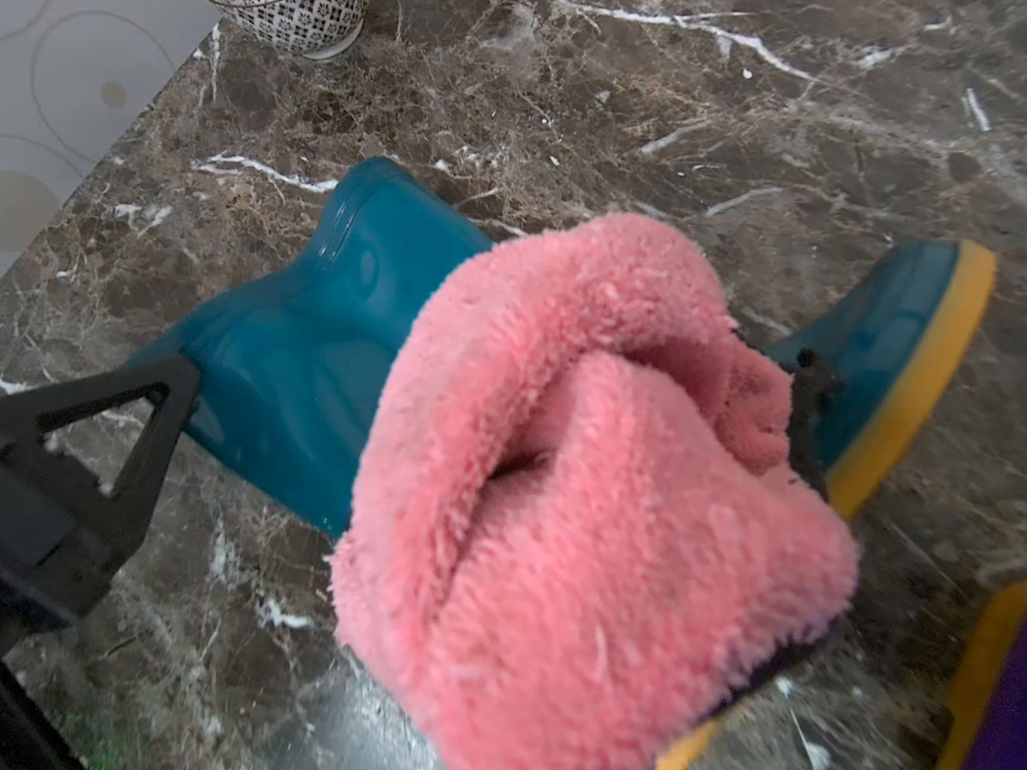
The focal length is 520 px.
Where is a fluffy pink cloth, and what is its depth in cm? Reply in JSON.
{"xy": [591, 549], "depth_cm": 6.5}
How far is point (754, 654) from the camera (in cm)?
6.4
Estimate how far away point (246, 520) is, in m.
0.277
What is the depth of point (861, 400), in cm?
17.3
